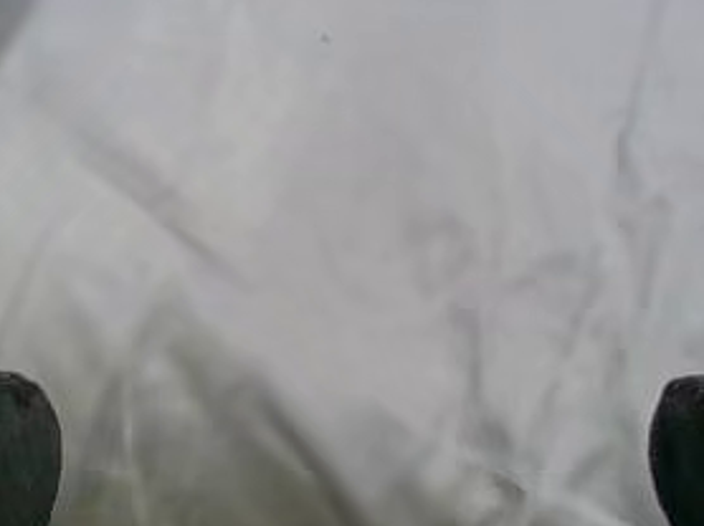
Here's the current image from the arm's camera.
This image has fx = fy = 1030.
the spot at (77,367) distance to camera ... 27.2 cm.
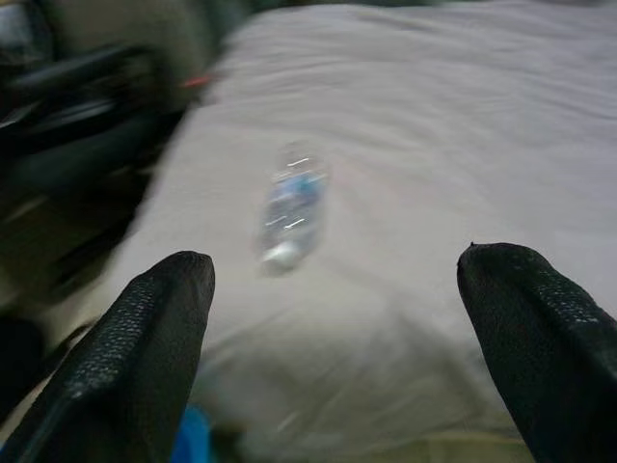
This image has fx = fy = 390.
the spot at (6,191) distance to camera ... 84.8 cm.
